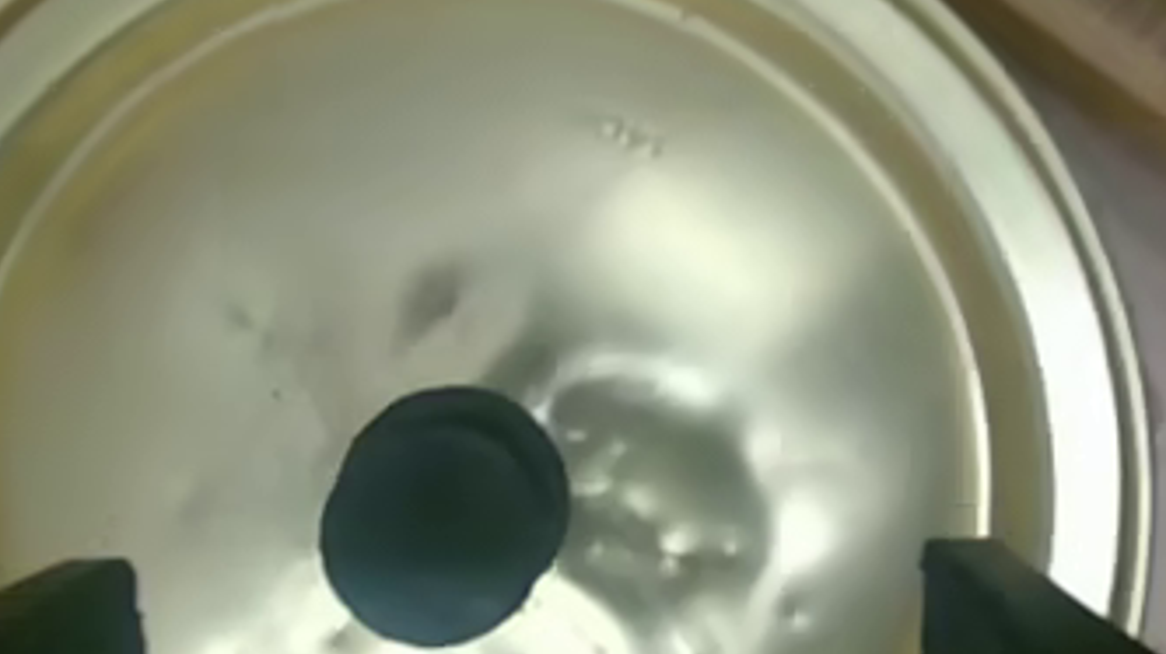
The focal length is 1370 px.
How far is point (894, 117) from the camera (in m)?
0.169
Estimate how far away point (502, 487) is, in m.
0.145
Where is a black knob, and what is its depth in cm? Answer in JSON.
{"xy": [442, 508], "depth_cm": 14.1}
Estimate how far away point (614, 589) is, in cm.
16.5
